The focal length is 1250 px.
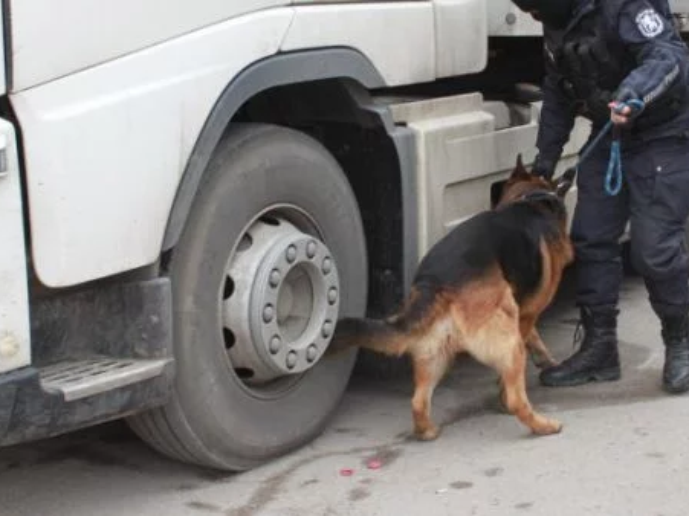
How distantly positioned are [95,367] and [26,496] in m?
0.79

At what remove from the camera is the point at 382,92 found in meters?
4.68

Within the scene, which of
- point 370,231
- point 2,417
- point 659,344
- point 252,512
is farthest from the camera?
point 659,344

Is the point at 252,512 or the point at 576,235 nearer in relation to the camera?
the point at 252,512

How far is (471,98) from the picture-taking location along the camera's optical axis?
5045 millimetres

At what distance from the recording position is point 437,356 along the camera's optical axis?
4328 mm

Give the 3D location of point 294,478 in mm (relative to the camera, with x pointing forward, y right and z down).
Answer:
(4209, -170, 746)

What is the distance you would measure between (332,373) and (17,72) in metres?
1.78

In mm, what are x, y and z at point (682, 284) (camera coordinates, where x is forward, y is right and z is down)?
(4885, 1320, 105)

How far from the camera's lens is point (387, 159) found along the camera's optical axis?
4.53 metres

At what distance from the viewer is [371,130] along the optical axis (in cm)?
447

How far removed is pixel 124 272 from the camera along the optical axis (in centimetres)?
360

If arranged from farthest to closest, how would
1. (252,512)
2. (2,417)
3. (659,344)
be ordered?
1. (659,344)
2. (252,512)
3. (2,417)

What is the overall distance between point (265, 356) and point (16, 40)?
132 centimetres

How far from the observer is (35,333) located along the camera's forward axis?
3.47 m

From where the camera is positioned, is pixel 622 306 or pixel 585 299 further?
pixel 622 306

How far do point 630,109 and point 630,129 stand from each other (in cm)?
44

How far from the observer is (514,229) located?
4.52 meters

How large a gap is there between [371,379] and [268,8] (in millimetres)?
1967

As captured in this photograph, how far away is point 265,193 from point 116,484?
1.12 m

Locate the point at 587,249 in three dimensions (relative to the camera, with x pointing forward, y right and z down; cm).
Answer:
(504, 98, -3)

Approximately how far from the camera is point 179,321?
379 cm
